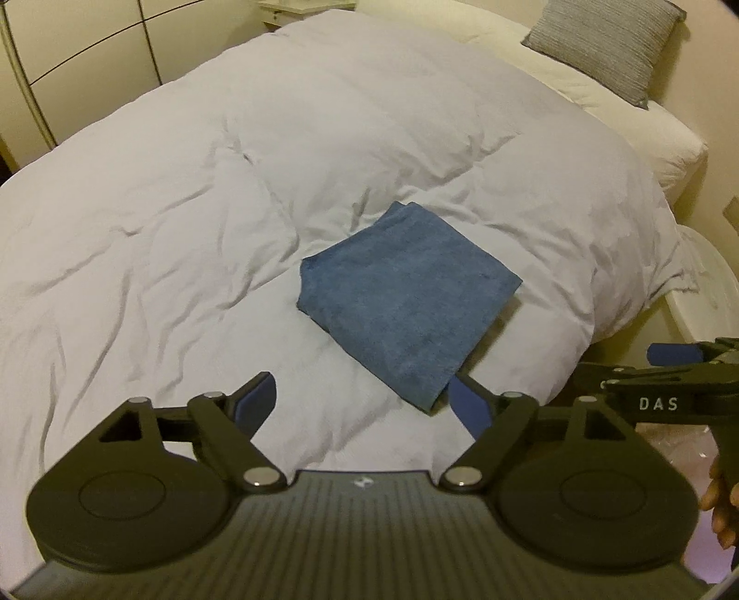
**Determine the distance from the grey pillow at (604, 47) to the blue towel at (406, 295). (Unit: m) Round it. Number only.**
0.91

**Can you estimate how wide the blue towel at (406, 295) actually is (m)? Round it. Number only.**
0.25

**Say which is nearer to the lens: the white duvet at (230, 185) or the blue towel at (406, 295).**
blue towel

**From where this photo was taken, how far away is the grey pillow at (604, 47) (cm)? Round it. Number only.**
57

